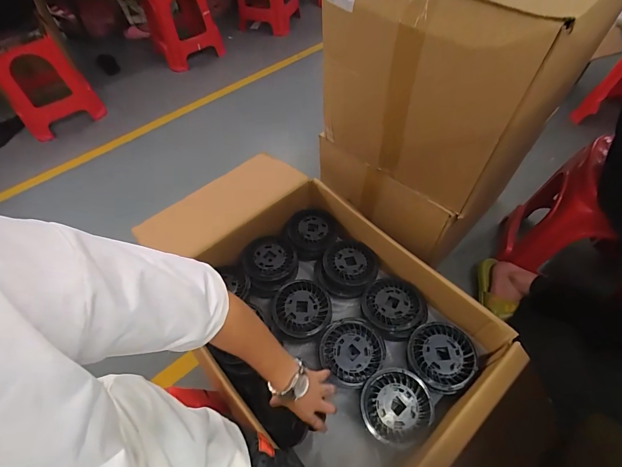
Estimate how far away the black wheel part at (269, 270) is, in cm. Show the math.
Opposite edges: (269, 235), (269, 298)
Real size ≈ 15.8 cm
Size in pixels = 298 − 235 = 63 px
Focal length ≈ 330 px
Distance = focal length × real size ÷ size in pixels = 330 × 15.8 ÷ 63 = 82.8 cm
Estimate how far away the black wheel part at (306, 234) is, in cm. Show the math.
Opposite edges: (282, 234), (336, 234)
Real size ≈ 14.6 cm
Size in pixels = 336 − 282 = 54 px
Distance = focal length × real size ÷ size in pixels = 330 × 14.6 ÷ 54 = 89.2 cm
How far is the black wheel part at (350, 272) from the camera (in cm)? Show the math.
Opposite edges: (368, 247), (328, 292)
Real size ≈ 15.2 cm
Size in pixels = √((368 − 328)² + (292 − 247)²) = 60 px
Distance = focal length × real size ÷ size in pixels = 330 × 15.2 ÷ 60 = 83.6 cm
